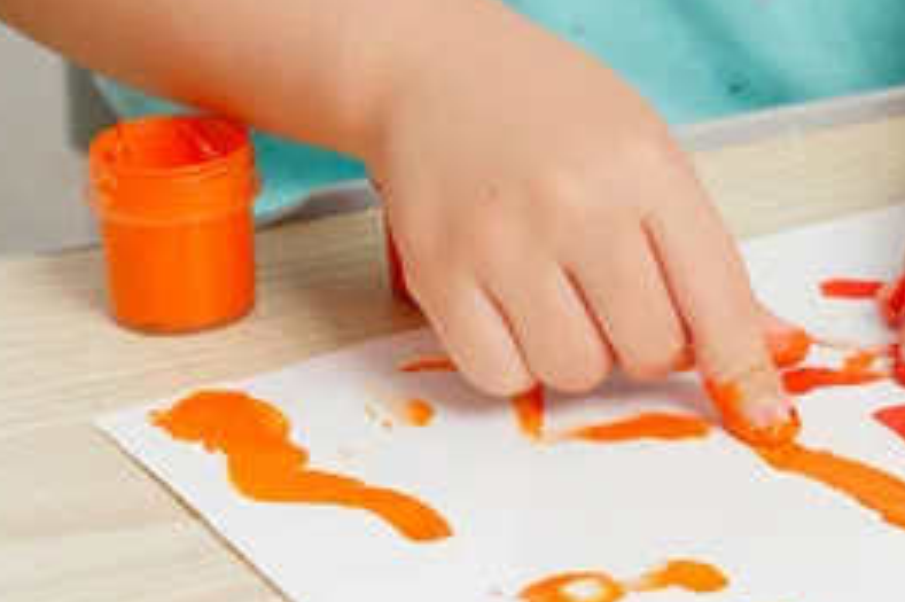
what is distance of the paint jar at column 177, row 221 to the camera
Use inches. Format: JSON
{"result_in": 29.3}

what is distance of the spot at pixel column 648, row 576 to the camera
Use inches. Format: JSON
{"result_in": 25.9}

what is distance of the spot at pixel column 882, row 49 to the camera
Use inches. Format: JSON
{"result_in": 39.8}

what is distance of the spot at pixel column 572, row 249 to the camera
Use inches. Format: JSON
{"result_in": 28.3}

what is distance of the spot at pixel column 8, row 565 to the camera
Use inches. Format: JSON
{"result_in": 26.3}

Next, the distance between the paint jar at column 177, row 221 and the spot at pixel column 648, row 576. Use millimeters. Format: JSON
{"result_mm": 146}

